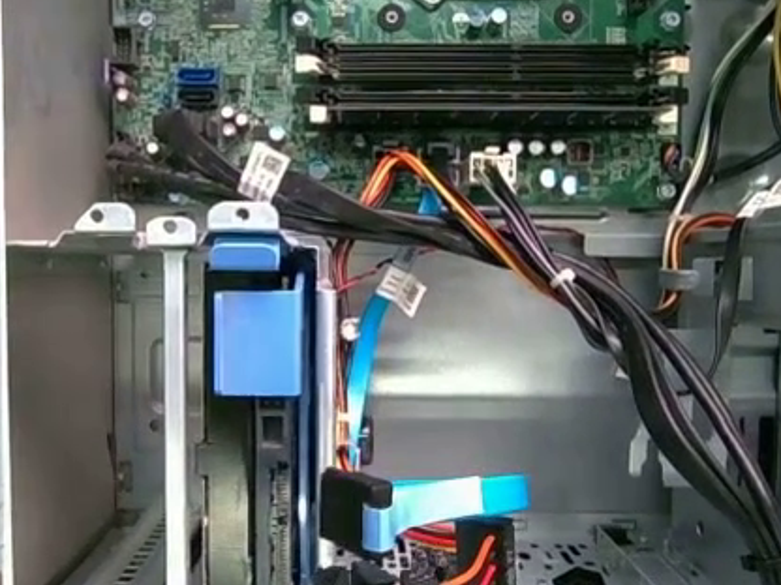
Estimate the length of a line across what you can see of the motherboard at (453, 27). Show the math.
Physical span: about 24.4 cm
Opposite edges: (114, 24), (684, 30)
Span in the image = sqrt((684 - 114)^2 + (30 - 24)^2) = 570 px
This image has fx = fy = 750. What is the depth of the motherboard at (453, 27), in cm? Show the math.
Distance = focal length * physical span / span in the image = 750 * 24.4 / 570 = 32.1 cm
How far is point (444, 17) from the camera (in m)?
0.316
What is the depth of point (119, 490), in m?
0.336
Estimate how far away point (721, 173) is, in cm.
32.2
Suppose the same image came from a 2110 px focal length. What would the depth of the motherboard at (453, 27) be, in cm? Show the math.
Distance = focal length * physical span / span in the image = 2110 * 24.4 / 570 = 90.3 cm
